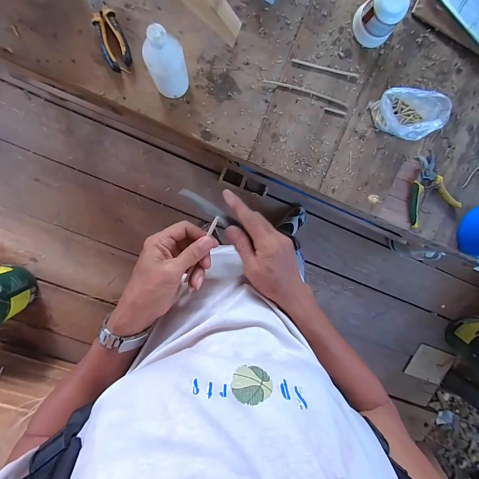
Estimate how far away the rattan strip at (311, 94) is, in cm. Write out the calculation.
Opposite edges: (263, 80), (347, 105)
True size parallel to the image plane ≈ 21.0 cm
Apparent size = √((347 − 263)² + (105 − 80)²) = 88 px
Focal length ≈ 250 px
Depth = focal length × true size ÷ apparent size = 250 × 21.0 ÷ 88 = 59.7 cm
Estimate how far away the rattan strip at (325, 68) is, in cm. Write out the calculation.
Opposite edges: (291, 60), (358, 77)
True size parallel to the image plane ≈ 16.4 cm
Apparent size = √((358 − 291)² + (77 − 60)²) = 69 px
Depth = focal length × true size ÷ apparent size = 250 × 16.4 ÷ 69 = 59.4 cm
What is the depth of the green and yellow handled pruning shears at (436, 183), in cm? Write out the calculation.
Opposite edges: (430, 152), (456, 208)
True size parallel to the image plane ≈ 15.8 cm
Apparent size = √((456 − 430)² + (208 − 152)²) = 62 px
Depth = focal length × true size ÷ apparent size = 250 × 15.8 ÷ 62 = 63.7 cm
